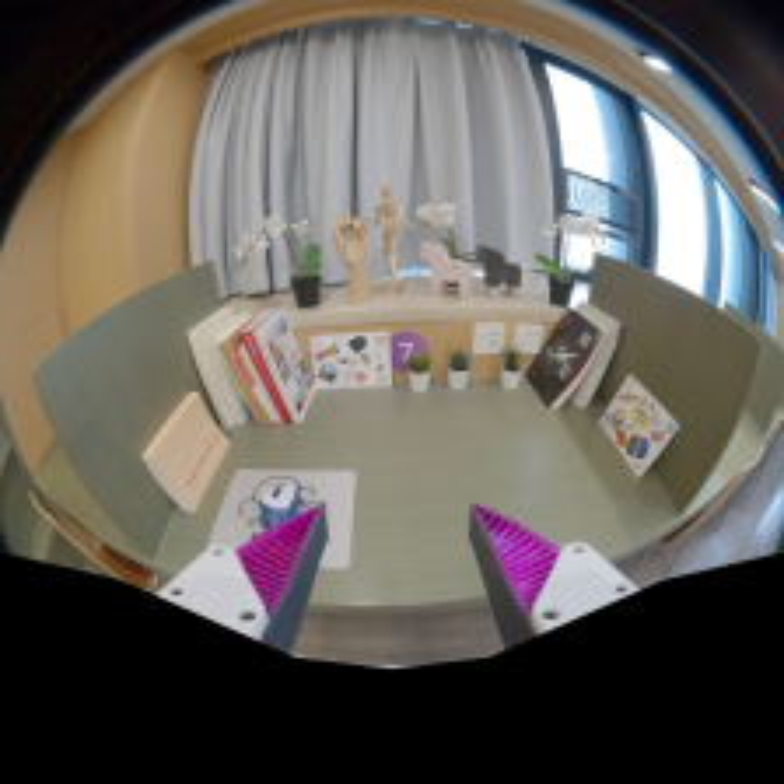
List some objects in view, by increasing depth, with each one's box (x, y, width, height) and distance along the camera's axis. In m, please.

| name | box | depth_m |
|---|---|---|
| beige box | [144, 392, 84, 119] | 0.499 |
| wooden hand model | [332, 214, 39, 90] | 0.693 |
| black book | [525, 308, 77, 102] | 0.710 |
| white potted orchid | [536, 214, 70, 94] | 0.735 |
| small potted plant | [536, 256, 38, 52] | 0.740 |
| small potted plant | [290, 245, 32, 63] | 0.747 |
| white potted orchid | [234, 214, 88, 94] | 0.764 |
| white potted orchid | [416, 203, 60, 59] | 0.765 |
| pink horse figurine | [420, 242, 52, 56] | 0.770 |
| black horse figurine | [476, 245, 46, 42] | 0.771 |
| wooden mannequin figure | [374, 186, 42, 101] | 0.772 |
| small potted plant | [448, 350, 21, 38] | 0.777 |
| small potted plant | [406, 354, 24, 38] | 0.779 |
| small potted plant | [500, 346, 22, 42] | 0.780 |

